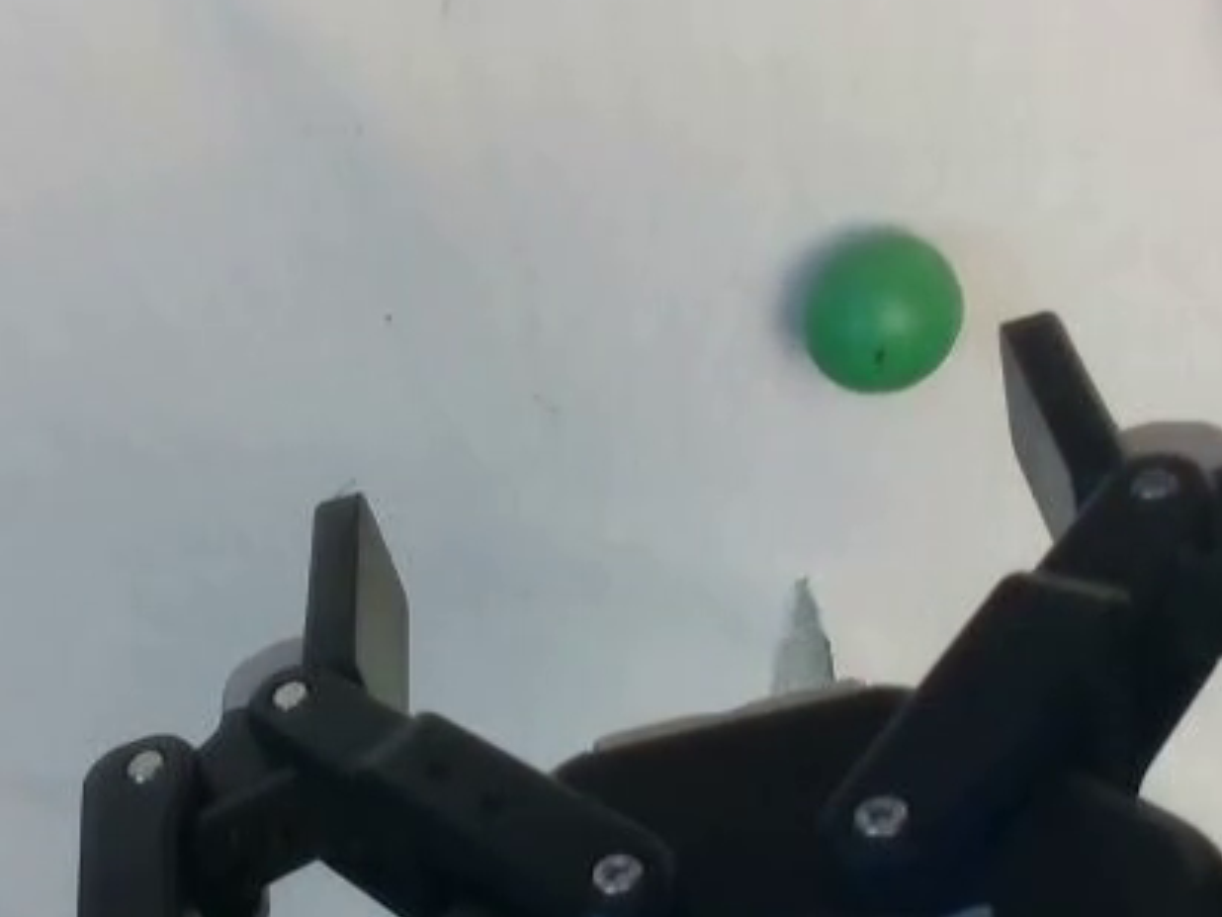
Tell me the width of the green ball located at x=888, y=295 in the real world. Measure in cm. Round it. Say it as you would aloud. Four centimetres.
